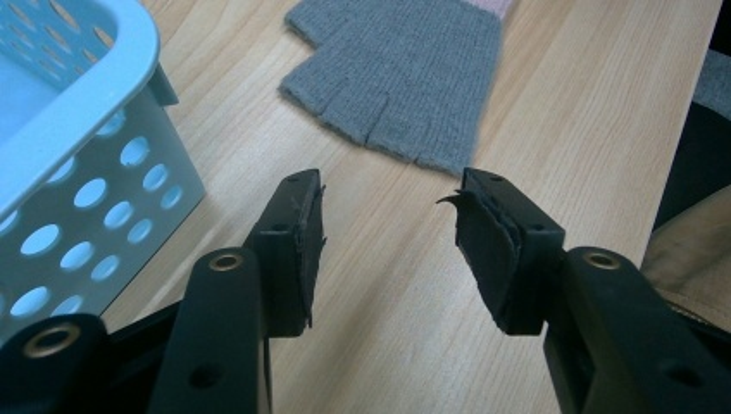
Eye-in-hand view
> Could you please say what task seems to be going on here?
The gripper seems to be getting ready to pick up the knitted item on the table, perhaps to put it in the basket.
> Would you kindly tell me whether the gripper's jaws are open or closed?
The gripper's jaws are open, with nothing held between them.
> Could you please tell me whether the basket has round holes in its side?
Yes, the side of the basket has rows of round holes.
> Find which of the blue basket at (x=78, y=111) and the spot at (x=406, y=73) lies farther from the camera.
spot at (x=406, y=73)
